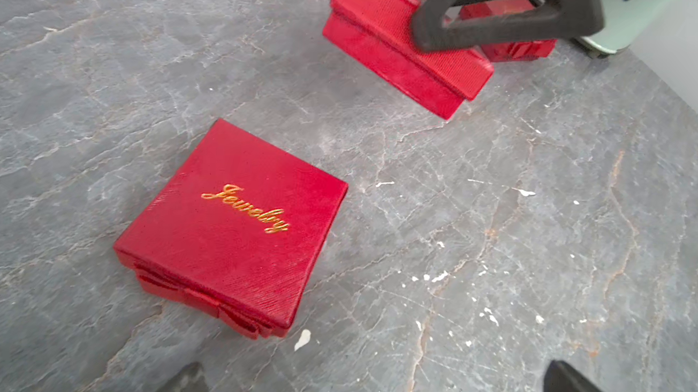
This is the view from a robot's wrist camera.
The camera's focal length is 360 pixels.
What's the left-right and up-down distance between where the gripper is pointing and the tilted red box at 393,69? right by 0.9 cm / up by 4.9 cm
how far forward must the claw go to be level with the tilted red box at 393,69 12.2 cm
